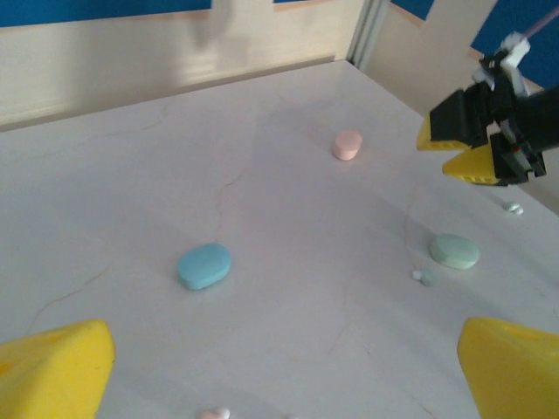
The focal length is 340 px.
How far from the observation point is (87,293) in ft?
1.157

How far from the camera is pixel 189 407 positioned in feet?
0.995

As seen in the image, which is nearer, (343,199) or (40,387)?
(40,387)

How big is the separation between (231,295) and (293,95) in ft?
1.422

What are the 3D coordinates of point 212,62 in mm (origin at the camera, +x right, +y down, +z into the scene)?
(-123, -268, 626)

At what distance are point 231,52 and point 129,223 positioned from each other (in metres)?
0.392

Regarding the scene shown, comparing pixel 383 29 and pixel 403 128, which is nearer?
pixel 403 128

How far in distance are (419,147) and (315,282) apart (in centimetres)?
19.2

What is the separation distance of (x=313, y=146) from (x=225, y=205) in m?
0.198

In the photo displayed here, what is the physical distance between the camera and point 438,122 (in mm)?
347

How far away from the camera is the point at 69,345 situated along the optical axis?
3.06 inches

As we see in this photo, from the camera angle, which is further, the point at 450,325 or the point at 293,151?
the point at 293,151

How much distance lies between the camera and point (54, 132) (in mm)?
491

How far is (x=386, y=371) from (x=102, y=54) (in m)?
0.564

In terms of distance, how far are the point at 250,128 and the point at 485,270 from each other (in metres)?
0.410

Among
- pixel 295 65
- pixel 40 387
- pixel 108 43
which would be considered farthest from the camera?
pixel 295 65

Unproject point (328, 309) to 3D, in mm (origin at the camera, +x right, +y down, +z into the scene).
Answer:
(55, 113, 388)

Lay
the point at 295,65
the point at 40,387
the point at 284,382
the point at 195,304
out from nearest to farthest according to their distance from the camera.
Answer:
the point at 40,387 < the point at 284,382 < the point at 195,304 < the point at 295,65

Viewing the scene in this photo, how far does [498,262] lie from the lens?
0.476m

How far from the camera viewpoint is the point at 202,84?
0.643 metres

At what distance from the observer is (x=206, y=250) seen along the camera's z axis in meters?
0.382

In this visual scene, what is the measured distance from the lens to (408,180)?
558 mm

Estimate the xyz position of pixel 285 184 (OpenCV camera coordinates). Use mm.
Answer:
(7, -36, 505)
